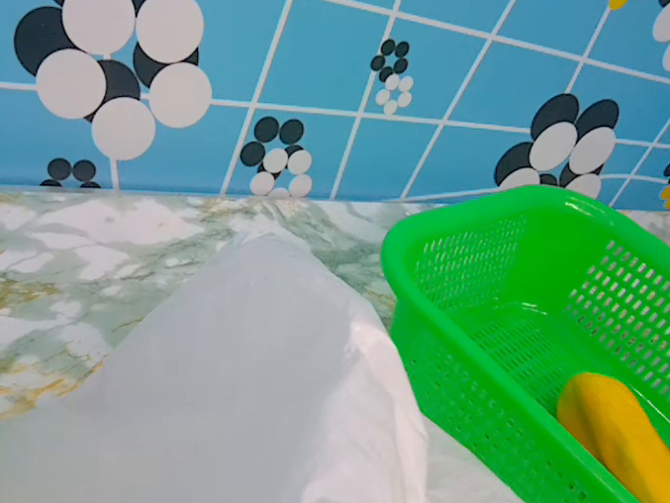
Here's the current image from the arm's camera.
Prompt: distance camera point (168, 146)
A. 32.1 cm B. 199.0 cm C. 59.0 cm D. 108.4 cm
Response: C.

Prompt: Guess how far point (279, 224) is from the lens.
A. 253.4 cm B. 60.0 cm C. 520.8 cm D. 123.3 cm
Response: B.

Prompt: Can you measure point (279, 224) to point (437, 292)?
A. 26.4 cm B. 15.4 cm
Response: B.

Prompt: What is the distance between the camera and point (492, 227)?
A. 26.2 cm B. 54.1 cm
Response: B.

Prompt: What's the range from the camera to point (545, 255)?
A. 31.9 cm B. 9.1 cm C. 59.5 cm D. 17.1 cm
Response: C.

Prompt: Point (437, 292) vs point (114, 336), which is nearer the lens?
A. point (437, 292) B. point (114, 336)
Response: B.

